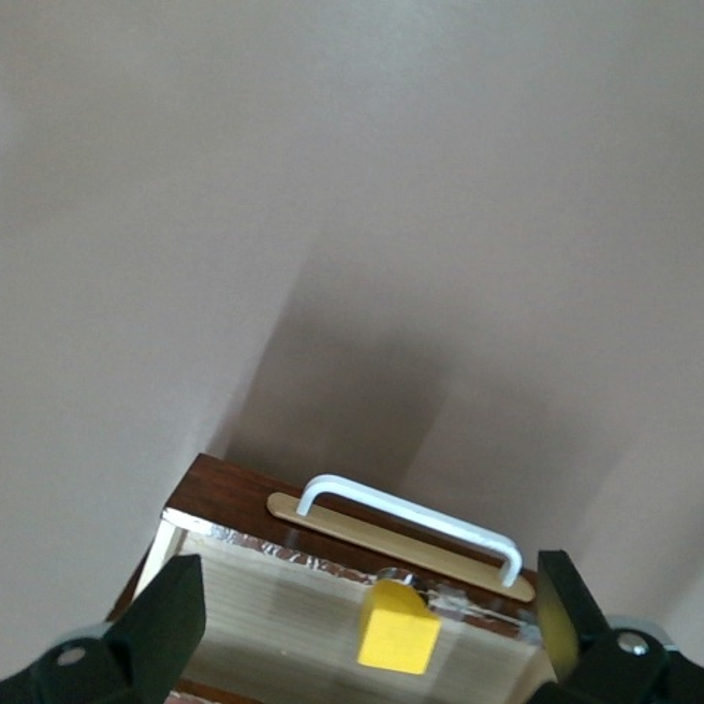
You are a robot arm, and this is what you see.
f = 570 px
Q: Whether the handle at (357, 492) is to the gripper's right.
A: No.
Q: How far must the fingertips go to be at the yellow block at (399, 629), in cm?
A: Around 25.7 cm, I'd say.
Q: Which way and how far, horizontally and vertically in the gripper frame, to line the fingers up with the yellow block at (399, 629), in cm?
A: Go 0.7 cm right and 15.4 cm down.
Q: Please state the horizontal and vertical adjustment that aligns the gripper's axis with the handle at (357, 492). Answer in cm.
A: You'd move 2.2 cm left and 5.7 cm down.
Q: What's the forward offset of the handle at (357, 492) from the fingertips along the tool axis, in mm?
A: 212 mm ahead.
